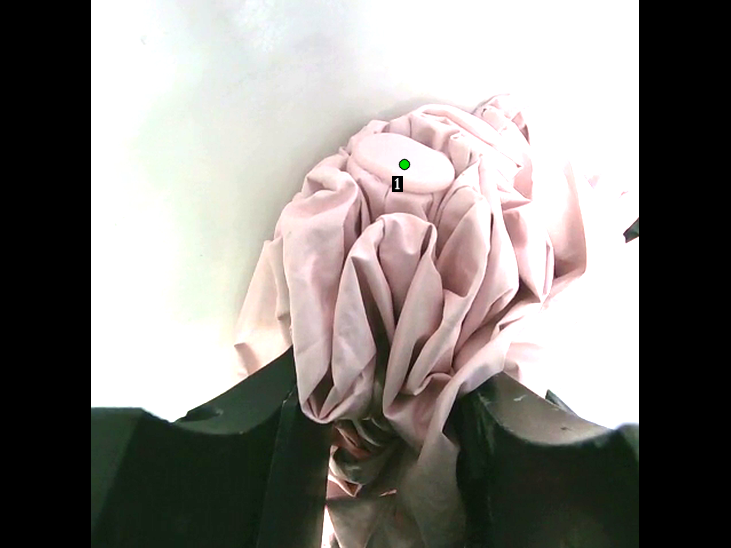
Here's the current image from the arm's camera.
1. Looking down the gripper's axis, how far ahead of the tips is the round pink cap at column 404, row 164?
About 0.8 cm
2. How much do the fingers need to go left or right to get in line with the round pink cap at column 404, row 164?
Right by 0.5 cm
